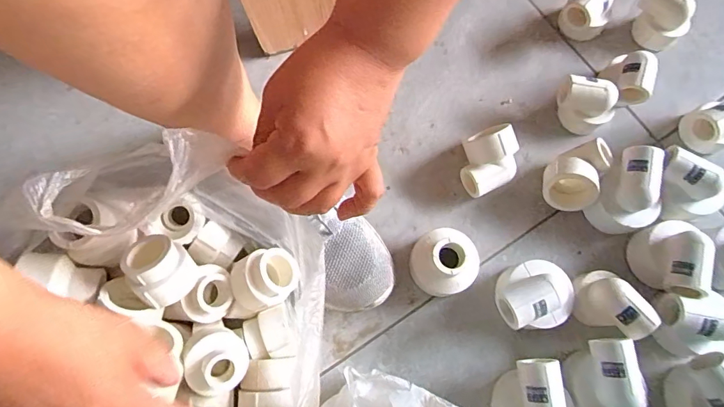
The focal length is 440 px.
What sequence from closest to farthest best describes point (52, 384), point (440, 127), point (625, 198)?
point (52, 384) → point (625, 198) → point (440, 127)

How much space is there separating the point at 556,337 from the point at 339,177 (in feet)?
0.956

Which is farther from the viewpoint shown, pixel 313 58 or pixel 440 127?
pixel 440 127

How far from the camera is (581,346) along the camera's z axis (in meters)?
0.410

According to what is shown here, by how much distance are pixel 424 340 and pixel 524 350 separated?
0.096 m

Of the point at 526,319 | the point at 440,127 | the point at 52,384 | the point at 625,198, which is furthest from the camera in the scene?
the point at 440,127

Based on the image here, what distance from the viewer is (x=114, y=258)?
14.99 inches

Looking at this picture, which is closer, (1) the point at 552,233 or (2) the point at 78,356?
(2) the point at 78,356

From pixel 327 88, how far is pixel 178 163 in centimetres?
10.0

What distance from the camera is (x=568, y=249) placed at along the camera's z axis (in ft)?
1.515

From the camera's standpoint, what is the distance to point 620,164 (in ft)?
1.468

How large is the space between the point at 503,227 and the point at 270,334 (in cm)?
26.0

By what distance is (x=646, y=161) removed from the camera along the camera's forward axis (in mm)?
431

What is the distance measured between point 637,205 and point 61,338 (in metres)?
0.472

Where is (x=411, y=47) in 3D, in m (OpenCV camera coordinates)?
(0.028, -0.088, 0.246)

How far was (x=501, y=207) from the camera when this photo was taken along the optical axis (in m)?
0.469

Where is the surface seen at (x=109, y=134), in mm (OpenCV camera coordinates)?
(-276, -75, 480)

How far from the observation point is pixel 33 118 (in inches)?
19.22

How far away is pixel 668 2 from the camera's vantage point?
0.503 metres

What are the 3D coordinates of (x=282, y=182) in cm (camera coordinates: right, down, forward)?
(-4.7, -1.3, 25.8)

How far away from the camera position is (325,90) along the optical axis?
9.44 inches

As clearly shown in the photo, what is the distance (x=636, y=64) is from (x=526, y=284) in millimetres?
276
